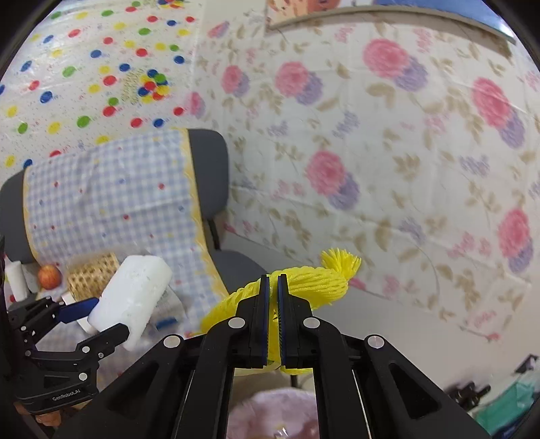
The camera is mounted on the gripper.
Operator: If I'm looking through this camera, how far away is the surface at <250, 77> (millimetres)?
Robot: About 522 mm.
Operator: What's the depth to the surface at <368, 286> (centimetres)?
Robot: About 49.4 cm.
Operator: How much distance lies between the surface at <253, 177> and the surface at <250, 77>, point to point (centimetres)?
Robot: About 33.4 cm.
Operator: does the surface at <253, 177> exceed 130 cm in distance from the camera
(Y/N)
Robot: N.
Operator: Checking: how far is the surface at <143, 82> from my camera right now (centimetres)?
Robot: About 52.7 cm.
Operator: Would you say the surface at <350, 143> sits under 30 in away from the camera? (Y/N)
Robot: Y.
